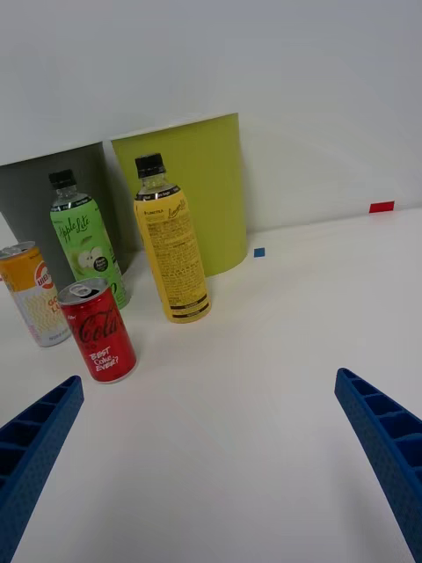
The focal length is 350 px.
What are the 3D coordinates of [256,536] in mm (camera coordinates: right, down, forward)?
(29, 161, 216)

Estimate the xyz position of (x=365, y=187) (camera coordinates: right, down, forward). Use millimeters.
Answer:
(294, -179, 648)

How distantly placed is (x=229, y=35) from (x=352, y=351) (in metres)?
0.515

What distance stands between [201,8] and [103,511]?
2.155 feet

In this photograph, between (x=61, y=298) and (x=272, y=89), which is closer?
(x=61, y=298)

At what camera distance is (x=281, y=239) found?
63.6cm

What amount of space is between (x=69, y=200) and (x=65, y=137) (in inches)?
10.15

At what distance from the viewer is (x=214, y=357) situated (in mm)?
378

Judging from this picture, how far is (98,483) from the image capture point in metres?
0.269

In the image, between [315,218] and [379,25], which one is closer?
[379,25]

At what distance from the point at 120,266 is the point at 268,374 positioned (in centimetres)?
38.0

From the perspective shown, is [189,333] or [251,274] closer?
[189,333]

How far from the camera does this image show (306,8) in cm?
52.1

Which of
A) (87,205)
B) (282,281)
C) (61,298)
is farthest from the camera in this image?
(282,281)

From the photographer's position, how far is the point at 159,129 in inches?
17.14

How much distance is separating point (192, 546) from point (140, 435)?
0.105 metres

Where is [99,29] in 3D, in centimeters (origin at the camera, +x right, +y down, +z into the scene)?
(-17.7, -40.6, 54.7)

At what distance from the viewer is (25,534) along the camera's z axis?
24.6cm

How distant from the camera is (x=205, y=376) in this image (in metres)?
0.354

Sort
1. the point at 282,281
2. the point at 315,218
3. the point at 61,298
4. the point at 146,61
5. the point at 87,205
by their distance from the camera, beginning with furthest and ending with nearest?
the point at 315,218 > the point at 146,61 > the point at 282,281 > the point at 87,205 > the point at 61,298

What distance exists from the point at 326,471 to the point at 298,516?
1.51 inches

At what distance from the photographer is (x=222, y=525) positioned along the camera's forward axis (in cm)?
22.5

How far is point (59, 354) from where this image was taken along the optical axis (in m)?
0.442
